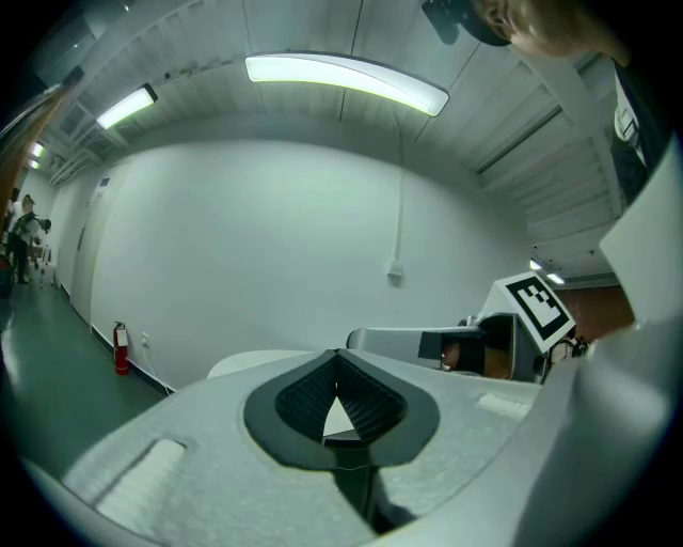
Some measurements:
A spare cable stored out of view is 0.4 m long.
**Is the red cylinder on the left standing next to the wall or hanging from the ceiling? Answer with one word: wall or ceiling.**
Wall

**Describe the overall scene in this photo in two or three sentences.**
A fisheye view shows an indoor space with a large pale wall, a ceiling with long bright lights, and a corridor with a dark green floor on the left. In the foreground are pale gripper parts with a dark ribbed piece in the middle, and a black-and-white square marker is on the right. People can be seen far down the corridor, and part of another person is at the upper right.

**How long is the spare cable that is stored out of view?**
0.4 m

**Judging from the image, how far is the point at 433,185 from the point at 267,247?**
~1.431 m.

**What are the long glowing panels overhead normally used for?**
Lighting the room

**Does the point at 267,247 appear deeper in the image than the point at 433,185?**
No.

